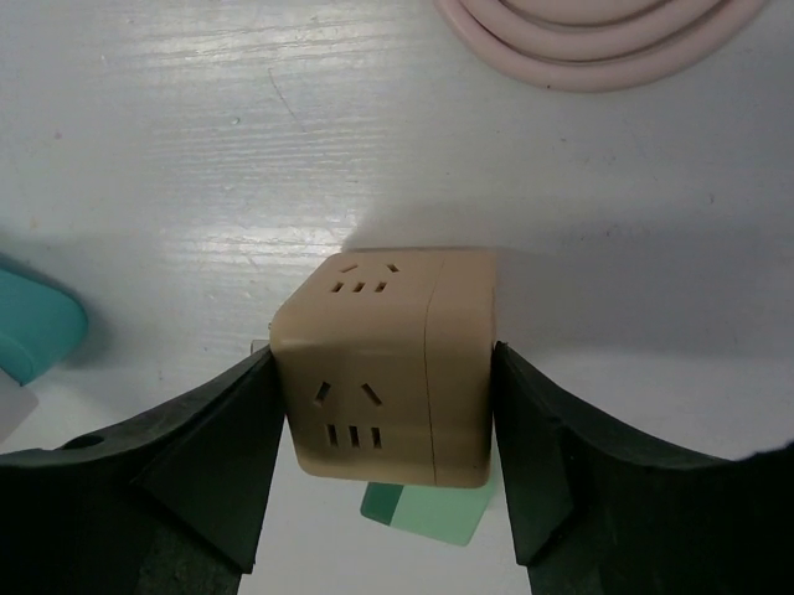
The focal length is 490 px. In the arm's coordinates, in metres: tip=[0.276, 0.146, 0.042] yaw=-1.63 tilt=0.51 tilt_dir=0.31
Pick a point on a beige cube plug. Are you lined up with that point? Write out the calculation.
Beige cube plug: at (379, 372)
Spot straight below the gripper: (389, 355)
Offset right in the image ≈ 0.003 m
Offset up in the image ≈ 0.010 m, ignoring height (the point only appears below the landing spot because of the viewpoint)
Image right, in the arm's axes = (cos(yaw), sin(yaw)) = (cos(-1.63), sin(-1.63)) = (-0.059, -0.998)
Image up, in the arm's axes = (-sin(yaw), cos(yaw)) = (0.998, -0.059)
Move = offset right · image right + offset up · image up = 0.003 · (-0.059, -0.998) + 0.010 · (0.998, -0.059) = (0.010, -0.004) m
Goal = tip + move = (0.276, 0.146) + (0.010, -0.004) = (0.286, 0.142) m
Distance to move = √(0.010² + (-0.004)²) = 0.011 m
Lined up (within 0.02 m)? 0.011 < 0.02, so yes
